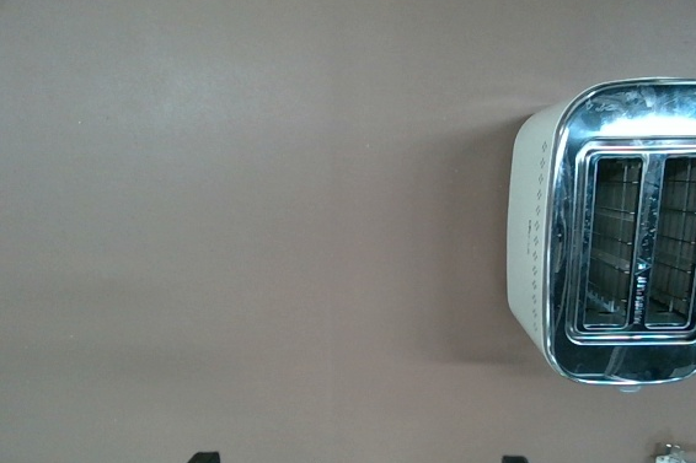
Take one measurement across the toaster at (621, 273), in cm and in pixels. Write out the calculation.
Real size ≈ 24.4 cm
Opposite edges: (613, 383), (636, 80)
Size in pixels = sqrt((636 - 613)^2 + (383 - 80)^2) = 304 px
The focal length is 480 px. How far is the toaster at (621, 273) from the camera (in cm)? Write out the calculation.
Distance = focal length * real size / size in pixels = 480 * 24.4 / 304 = 38.5 cm
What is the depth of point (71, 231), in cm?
56.6
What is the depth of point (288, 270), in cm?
57.5
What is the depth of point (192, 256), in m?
0.572
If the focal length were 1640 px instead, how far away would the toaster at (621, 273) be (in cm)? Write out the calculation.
Distance = focal length * real size / size in pixels = 1640 * 24.4 / 304 = 131.6 cm
